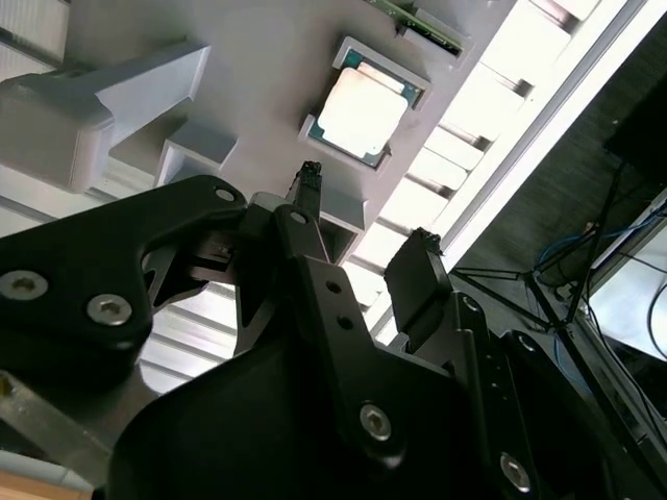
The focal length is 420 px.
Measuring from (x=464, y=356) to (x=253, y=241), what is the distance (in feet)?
0.189

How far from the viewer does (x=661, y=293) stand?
3.930 ft

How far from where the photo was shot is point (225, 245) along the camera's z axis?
0.345 feet

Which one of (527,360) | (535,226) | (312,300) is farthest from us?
(535,226)

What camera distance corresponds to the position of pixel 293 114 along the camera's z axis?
25.7 centimetres

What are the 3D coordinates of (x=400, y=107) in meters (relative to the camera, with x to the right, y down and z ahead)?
(0.040, -0.081, 0.238)

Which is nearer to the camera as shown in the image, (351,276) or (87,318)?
(87,318)

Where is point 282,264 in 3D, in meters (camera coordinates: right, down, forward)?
(-0.011, 0.004, 0.096)

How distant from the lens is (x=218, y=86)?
250 mm

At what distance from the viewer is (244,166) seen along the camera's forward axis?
277 millimetres

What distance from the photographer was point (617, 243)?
99.4 centimetres

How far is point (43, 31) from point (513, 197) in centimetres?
120.3

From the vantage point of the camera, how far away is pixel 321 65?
0.242 metres

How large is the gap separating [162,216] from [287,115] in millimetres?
184

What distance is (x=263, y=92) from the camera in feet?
0.822

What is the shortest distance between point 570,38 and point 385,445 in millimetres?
265

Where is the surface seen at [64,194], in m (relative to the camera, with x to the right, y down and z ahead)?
(-0.195, -0.039, 0.298)

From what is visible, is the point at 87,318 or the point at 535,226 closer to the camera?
the point at 87,318

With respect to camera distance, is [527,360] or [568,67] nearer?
[527,360]

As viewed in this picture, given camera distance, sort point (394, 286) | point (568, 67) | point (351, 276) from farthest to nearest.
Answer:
point (351, 276)
point (568, 67)
point (394, 286)

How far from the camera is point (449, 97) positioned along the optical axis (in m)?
0.248

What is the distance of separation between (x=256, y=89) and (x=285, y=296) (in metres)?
0.196
